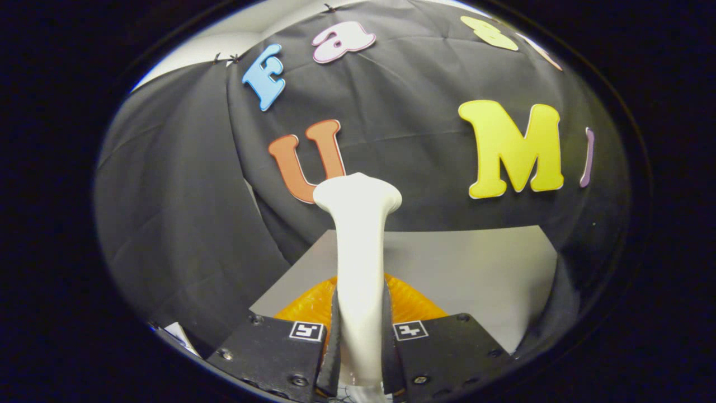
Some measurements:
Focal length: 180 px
Q: How far into the scene is the pale grey flat tabletop near (475, 268), counting from the camera? Answer in centimetres. Leave out the unit.
A: 20.8
Q: distance camera the spot at pixel (502, 232)
Answer in centimetres. Leave out the unit.
A: 26.7
Q: Camera distance of the spot at pixel (398, 254)? Answer in centimetres. Leave out the unit.
A: 29.0
